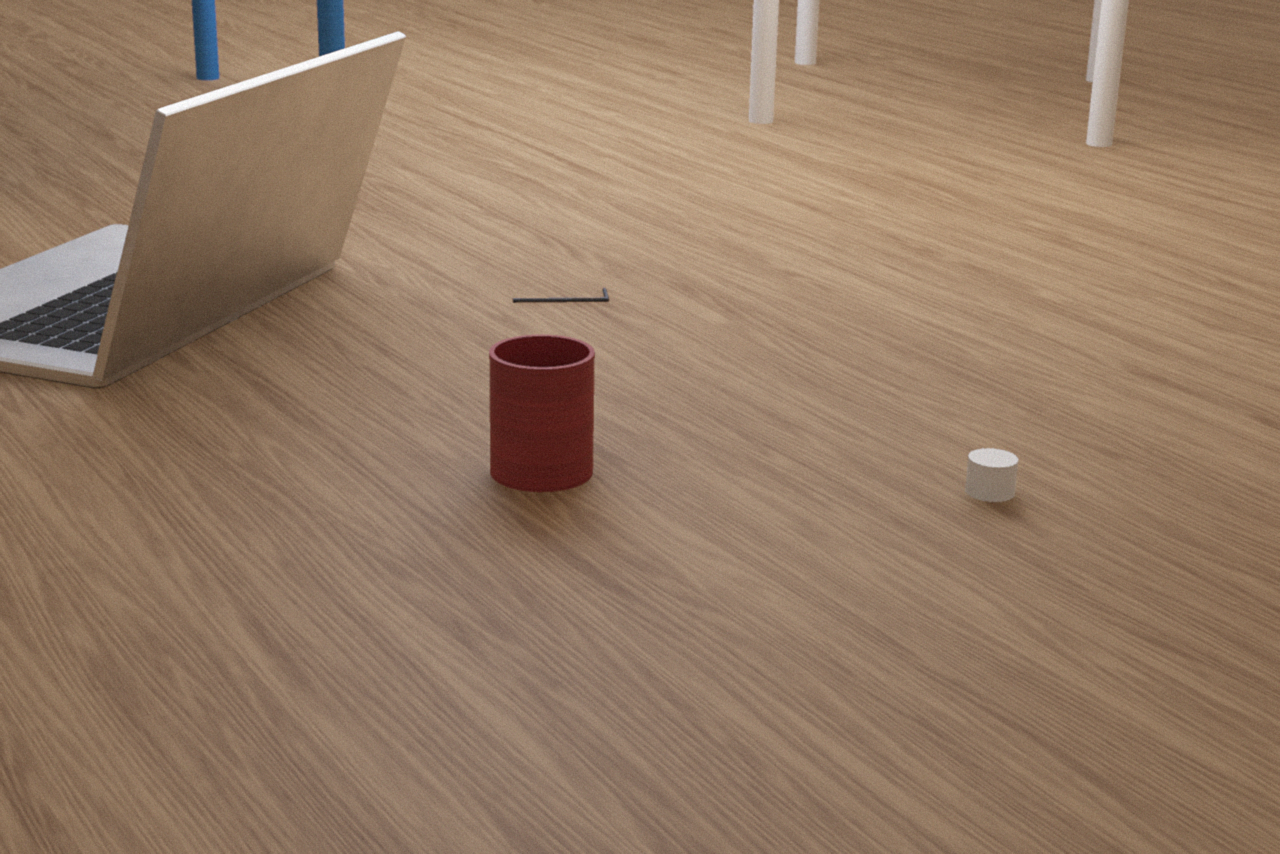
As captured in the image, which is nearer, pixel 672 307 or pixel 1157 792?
pixel 1157 792

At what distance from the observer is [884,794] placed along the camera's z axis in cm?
85.4

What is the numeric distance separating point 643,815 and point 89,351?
27.02 inches

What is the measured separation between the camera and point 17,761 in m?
0.864

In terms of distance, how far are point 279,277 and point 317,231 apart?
53 mm

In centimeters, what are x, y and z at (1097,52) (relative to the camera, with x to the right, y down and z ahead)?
(49.9, -40.8, 206.3)

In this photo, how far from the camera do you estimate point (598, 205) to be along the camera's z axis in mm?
1808

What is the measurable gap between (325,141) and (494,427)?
0.397 metres

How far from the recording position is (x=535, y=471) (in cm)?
115.9

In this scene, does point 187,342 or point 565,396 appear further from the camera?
point 187,342

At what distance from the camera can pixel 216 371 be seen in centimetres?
135.4

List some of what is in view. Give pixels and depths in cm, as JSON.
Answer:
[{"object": "laptop", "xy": [206, 222], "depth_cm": 134.0}, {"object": "mug", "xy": [541, 412], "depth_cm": 114.5}]

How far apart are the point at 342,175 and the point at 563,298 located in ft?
0.666

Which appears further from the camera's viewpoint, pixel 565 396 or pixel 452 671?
pixel 565 396

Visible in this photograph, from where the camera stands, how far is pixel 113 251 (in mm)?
1587

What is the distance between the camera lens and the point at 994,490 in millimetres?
1163

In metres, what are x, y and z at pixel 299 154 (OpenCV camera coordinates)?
(-0.257, -0.206, 1.428)

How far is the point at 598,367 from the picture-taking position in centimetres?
137.9
